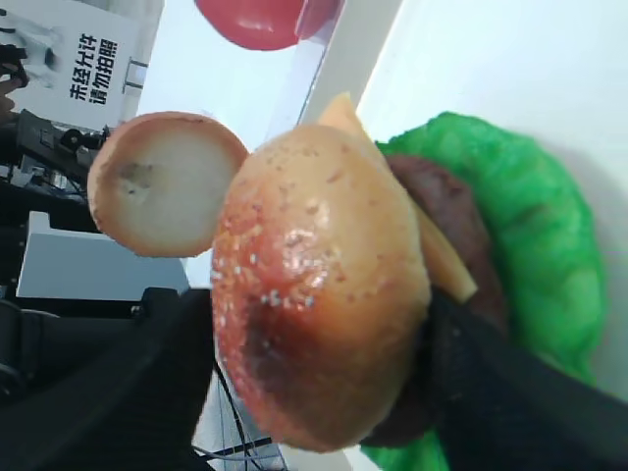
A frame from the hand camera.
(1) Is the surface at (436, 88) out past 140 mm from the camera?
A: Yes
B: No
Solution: A
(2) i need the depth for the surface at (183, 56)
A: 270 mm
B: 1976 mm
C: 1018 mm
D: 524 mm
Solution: D
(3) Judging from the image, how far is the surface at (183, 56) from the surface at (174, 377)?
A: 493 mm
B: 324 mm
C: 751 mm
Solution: A
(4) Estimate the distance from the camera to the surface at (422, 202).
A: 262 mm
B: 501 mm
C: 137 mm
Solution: C
